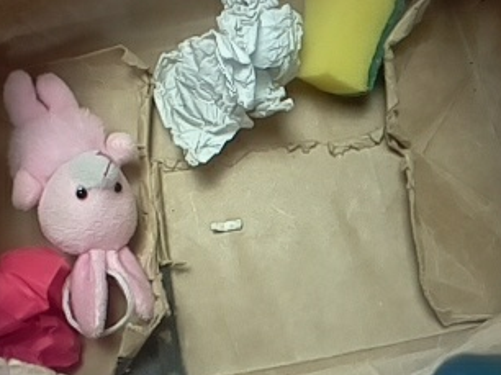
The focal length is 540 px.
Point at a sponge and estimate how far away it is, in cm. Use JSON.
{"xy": [352, 7], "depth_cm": 22.0}
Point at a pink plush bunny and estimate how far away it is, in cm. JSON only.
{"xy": [66, 167], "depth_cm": 20.4}
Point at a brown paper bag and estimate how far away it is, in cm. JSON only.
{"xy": [421, 216], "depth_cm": 22.6}
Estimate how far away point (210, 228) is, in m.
0.232
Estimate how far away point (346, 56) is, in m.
0.221
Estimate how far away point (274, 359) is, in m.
0.220
